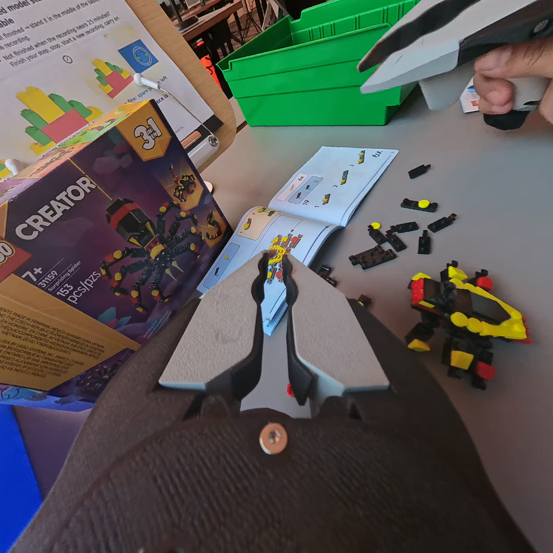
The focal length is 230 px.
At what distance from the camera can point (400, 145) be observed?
0.279 meters

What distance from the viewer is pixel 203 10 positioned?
11.482ft

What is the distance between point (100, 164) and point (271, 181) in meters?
0.207

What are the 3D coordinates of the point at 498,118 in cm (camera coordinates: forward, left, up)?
(21.4, -20.5, 14.6)

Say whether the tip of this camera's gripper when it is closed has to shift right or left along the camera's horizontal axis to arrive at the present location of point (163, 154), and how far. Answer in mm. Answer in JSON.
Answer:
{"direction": "left", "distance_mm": 89}

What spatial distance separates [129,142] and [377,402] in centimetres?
20.7

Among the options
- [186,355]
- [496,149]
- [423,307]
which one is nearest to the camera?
[186,355]

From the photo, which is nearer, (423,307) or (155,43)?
(423,307)

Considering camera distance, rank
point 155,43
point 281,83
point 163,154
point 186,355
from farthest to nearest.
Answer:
1. point 281,83
2. point 155,43
3. point 163,154
4. point 186,355

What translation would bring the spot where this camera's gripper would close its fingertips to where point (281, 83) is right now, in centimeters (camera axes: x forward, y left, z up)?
(19.1, -0.7, 27.1)

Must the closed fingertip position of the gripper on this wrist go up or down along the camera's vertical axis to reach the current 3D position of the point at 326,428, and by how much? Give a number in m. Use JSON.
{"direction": "down", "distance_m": 0.049}

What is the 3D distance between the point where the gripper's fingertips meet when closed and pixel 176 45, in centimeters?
30.0

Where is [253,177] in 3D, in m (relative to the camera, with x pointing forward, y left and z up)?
(0.339, 0.033, 0.144)

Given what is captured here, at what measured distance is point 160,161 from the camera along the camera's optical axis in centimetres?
18.2

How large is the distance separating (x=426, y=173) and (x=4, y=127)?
0.380 metres

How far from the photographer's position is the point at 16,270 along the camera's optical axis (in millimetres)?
129

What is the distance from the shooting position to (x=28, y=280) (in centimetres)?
13.5

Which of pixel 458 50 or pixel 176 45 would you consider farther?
pixel 176 45

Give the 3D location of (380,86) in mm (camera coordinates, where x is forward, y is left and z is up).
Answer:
(183, -82, 150)

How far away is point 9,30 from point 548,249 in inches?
17.72

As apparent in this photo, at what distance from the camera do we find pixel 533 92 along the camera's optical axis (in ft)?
0.604

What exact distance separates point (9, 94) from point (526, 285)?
0.417 meters

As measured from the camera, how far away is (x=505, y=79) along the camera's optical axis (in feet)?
0.601

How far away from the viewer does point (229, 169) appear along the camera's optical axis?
377mm

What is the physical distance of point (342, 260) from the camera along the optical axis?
0.687 ft

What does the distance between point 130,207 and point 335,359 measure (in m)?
0.178

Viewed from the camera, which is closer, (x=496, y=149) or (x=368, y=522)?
(x=368, y=522)
